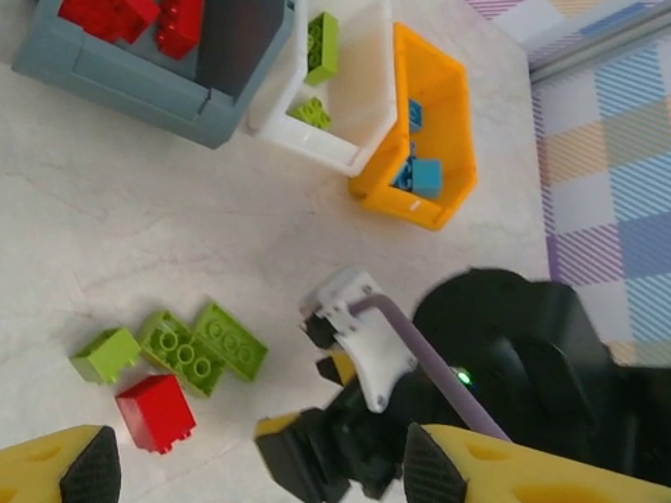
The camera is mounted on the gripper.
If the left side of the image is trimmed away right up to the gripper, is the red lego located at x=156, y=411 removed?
yes

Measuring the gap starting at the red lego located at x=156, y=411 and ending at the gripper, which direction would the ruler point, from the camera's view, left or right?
right

